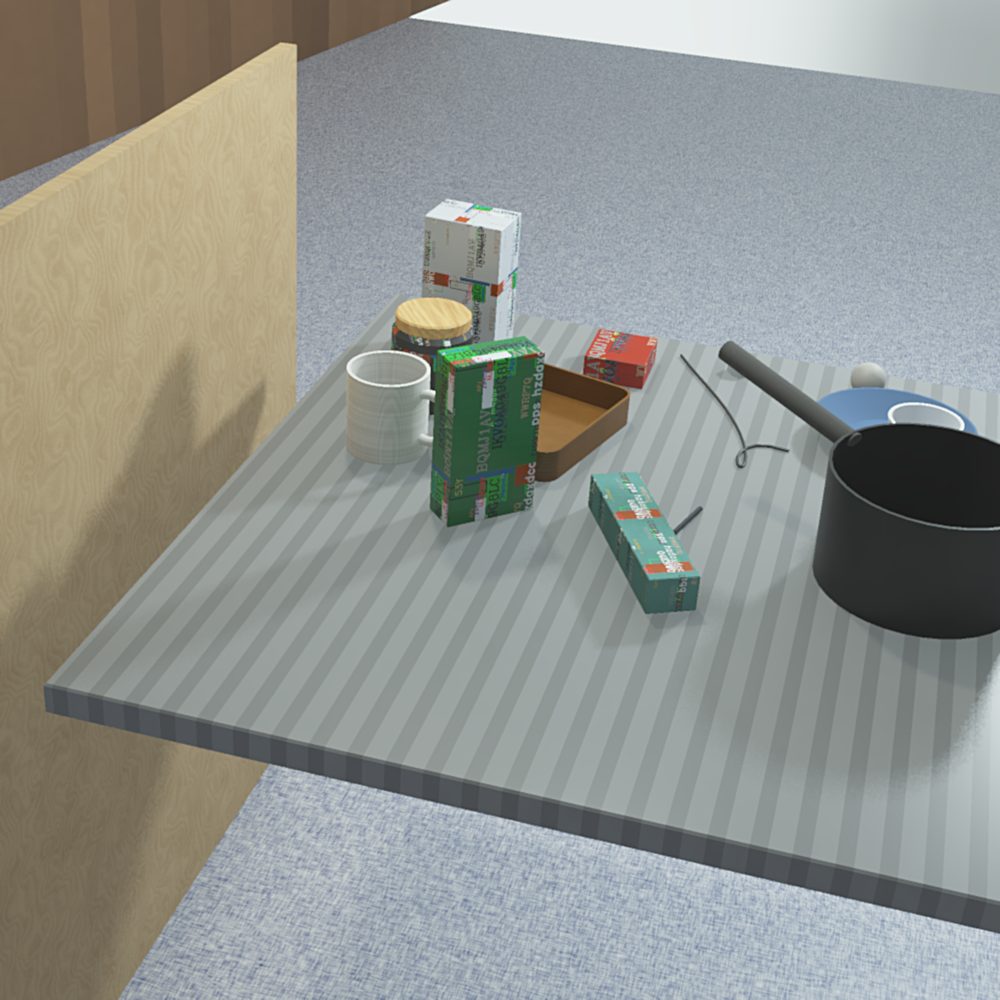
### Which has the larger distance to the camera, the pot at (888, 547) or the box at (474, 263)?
I think the box.

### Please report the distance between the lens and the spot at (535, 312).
Around 12.6 feet.

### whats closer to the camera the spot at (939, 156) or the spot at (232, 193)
the spot at (232, 193)

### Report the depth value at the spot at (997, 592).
That's 4.7 feet.

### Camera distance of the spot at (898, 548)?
That's 4.6 feet.

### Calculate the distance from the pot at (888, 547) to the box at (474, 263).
Close to 2.0 feet.

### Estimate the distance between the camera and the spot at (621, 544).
4.9 feet, roughly.

